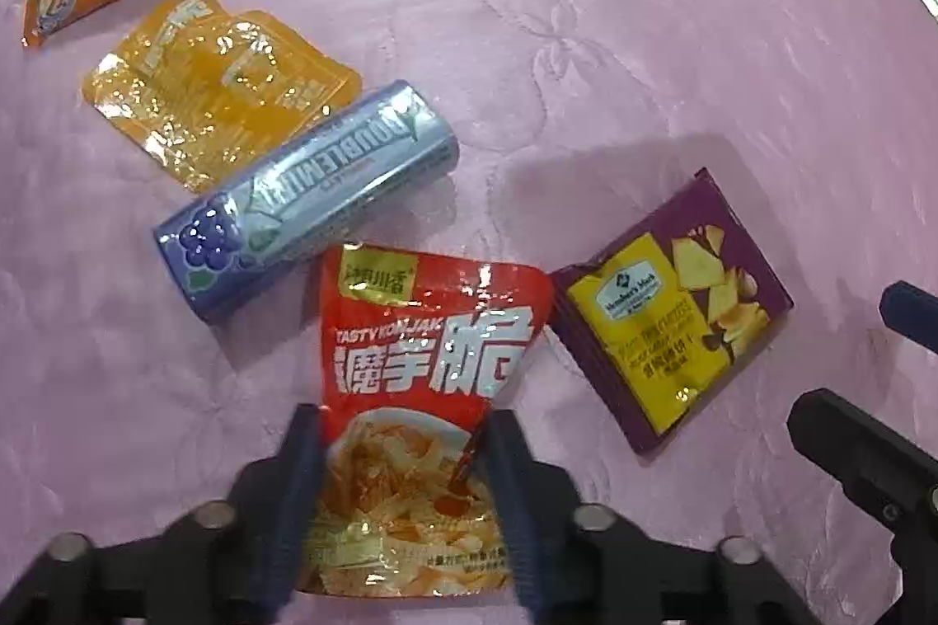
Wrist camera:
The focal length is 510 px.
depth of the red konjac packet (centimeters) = 11.1
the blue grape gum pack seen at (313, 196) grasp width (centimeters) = 2.8
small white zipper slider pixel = Not found.
